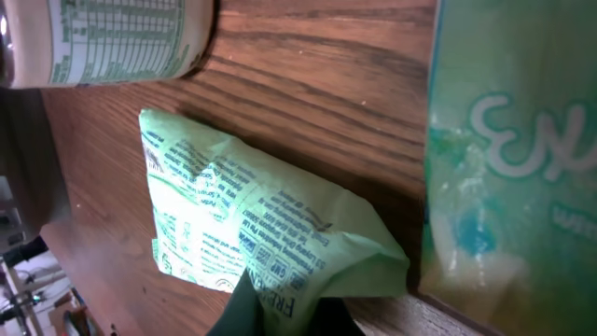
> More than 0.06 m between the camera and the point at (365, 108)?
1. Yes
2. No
1.
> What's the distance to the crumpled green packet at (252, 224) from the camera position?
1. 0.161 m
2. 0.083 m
2.
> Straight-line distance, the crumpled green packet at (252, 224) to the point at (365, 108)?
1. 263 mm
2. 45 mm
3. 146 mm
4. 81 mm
2.
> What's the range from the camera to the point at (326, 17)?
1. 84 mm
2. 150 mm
1.
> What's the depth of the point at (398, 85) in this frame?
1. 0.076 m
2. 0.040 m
1.
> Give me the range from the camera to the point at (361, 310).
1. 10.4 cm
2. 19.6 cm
1.
